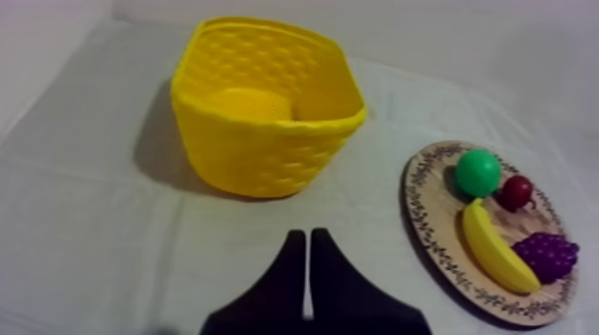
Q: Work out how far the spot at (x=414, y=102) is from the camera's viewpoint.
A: 24.1 inches
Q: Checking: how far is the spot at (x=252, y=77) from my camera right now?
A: 19.4 inches
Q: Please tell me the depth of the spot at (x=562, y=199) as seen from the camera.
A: 20.7 inches
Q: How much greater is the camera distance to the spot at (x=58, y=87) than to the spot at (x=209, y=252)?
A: 4.3 inches
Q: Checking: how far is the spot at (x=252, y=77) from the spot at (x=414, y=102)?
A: 12.1 inches
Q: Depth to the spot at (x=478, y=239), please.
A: 14.6 inches
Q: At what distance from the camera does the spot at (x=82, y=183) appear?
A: 12.7 inches
